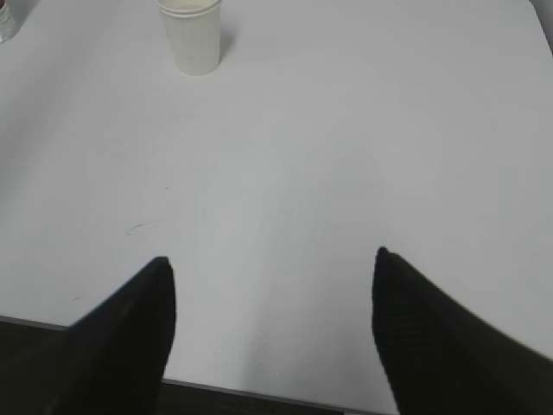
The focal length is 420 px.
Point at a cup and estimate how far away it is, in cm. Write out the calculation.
Location: (191, 21)
Endpoints: (168, 37), (219, 37)
Apparent size = 219 - 168 = 51 px
True size ≈ 5.6 cm
Depth = focal length × true size / apparent size = 420 × 5.6 / 51 = 46.1 cm
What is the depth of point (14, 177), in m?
0.405
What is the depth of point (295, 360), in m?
0.318
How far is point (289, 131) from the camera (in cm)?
45.5
